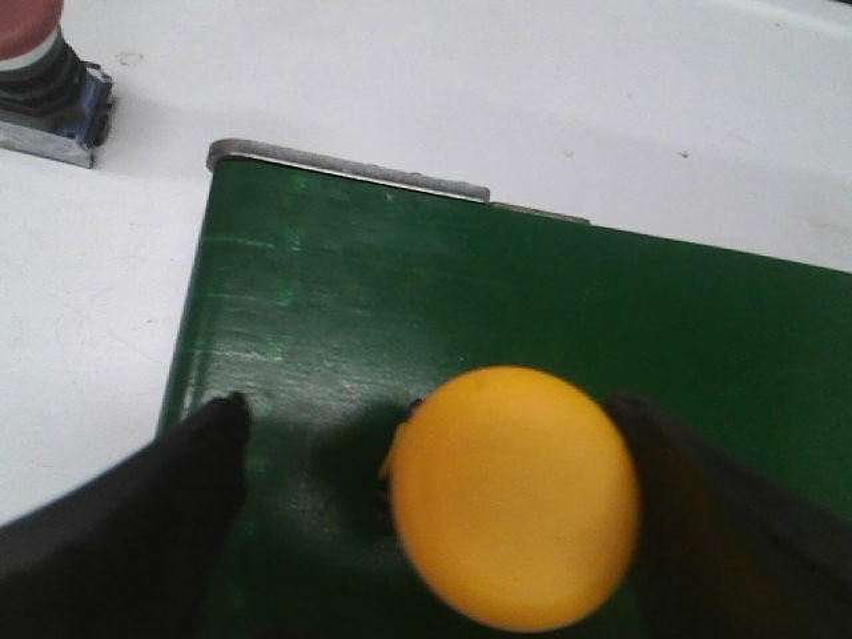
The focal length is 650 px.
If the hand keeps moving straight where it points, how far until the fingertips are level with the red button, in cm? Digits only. 9.6
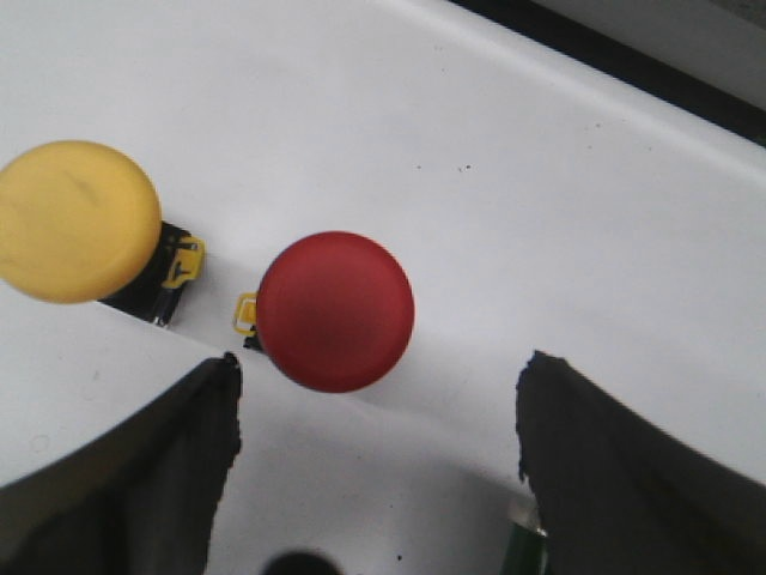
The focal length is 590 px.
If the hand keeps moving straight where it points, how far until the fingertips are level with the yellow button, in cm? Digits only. 3.3
